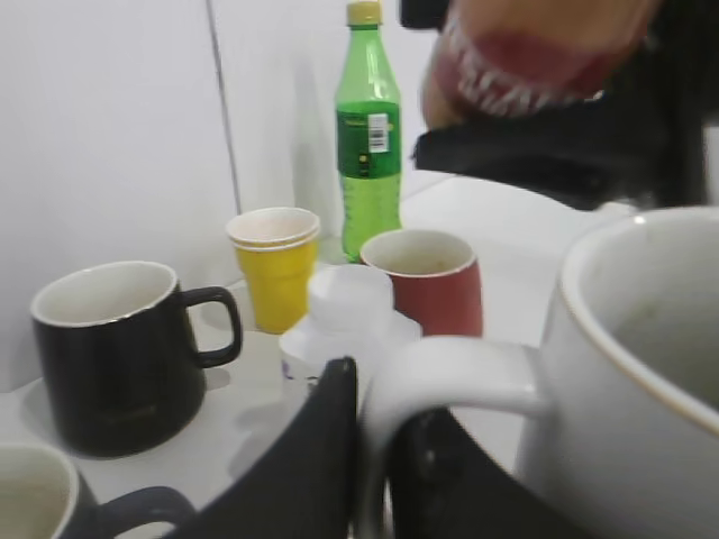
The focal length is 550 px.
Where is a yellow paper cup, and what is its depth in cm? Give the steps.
Pixel: (288, 244)
Opposite edges: (247, 278), (316, 256)
Apparent span = sqrt((316 - 247)^2 + (278 - 256)^2) = 72 px
Real span ≈ 5.6 cm
Distance = focal length * real span / apparent span = 550 * 5.6 / 72 = 42.8 cm
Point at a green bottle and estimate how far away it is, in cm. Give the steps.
Pixel: (367, 94)
Opposite edges: (338, 131), (400, 130)
Apparent span = sqrt((400 - 338)^2 + (131 - 130)^2) = 62 px
Real span ≈ 5.6 cm
Distance = focal length * real span / apparent span = 550 * 5.6 / 62 = 49.7 cm
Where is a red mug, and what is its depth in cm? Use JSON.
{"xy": [430, 264], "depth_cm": 40.0}
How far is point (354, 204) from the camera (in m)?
0.523
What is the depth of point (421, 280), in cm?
33.6
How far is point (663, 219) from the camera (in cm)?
10.6
